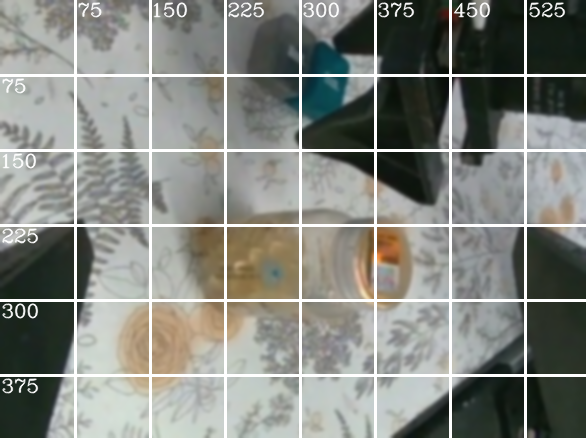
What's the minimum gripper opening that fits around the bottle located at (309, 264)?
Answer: about 1.9 inches
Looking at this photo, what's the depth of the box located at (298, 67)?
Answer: about 15.6 inches
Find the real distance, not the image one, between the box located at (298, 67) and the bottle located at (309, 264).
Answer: about 4.9 inches
